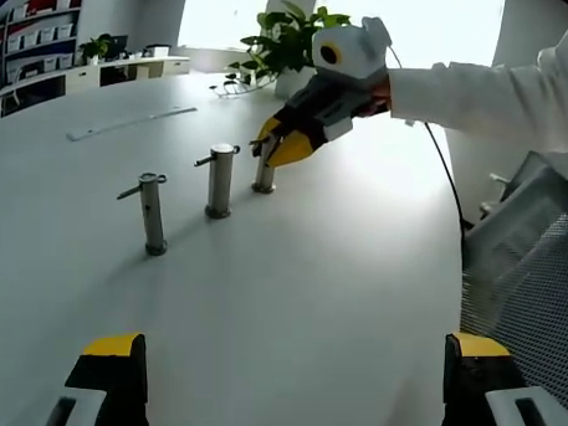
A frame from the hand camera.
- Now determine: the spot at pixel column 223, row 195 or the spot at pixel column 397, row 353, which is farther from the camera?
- The spot at pixel column 223, row 195.
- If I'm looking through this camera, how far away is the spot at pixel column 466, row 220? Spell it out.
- Two hundred seven centimetres.
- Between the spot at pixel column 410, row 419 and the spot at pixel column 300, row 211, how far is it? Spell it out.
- Twenty-two centimetres.
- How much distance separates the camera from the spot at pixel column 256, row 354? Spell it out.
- Fourteen centimetres.
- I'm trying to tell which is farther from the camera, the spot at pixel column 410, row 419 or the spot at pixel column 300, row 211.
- The spot at pixel column 300, row 211.
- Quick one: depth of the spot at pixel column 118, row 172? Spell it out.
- Twenty-seven centimetres.
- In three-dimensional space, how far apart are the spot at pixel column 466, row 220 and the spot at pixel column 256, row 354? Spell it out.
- Two hundred sixty centimetres.
